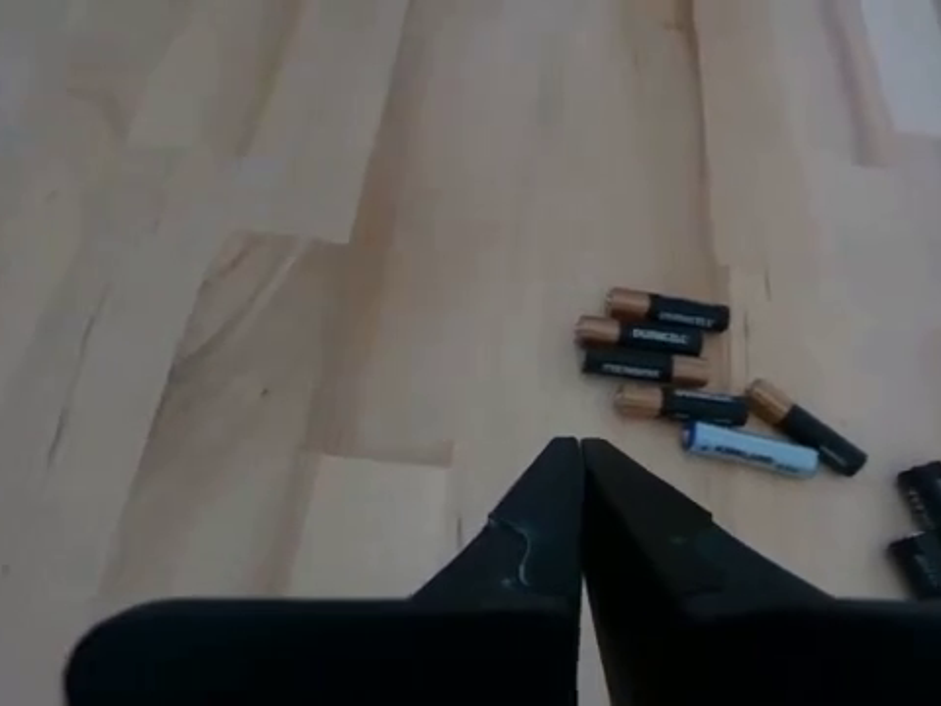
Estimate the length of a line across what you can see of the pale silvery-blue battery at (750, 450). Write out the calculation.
Real size ≈ 4.4 cm
Opposite edges: (683, 434), (817, 466)
Apparent size = sqrt((817 - 683)^2 + (466 - 434)^2) = 138 px
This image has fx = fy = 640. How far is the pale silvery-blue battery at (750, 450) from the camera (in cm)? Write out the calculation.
Depth = focal length * real size / apparent size = 640 * 4.4 / 138 = 20.4 cm
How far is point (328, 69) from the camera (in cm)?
27.0
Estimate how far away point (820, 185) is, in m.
0.274
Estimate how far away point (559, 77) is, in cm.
28.4
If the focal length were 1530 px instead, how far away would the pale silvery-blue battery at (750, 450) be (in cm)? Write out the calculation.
Depth = focal length * real size / apparent size = 1530 * 4.4 / 138 = 48.8 cm
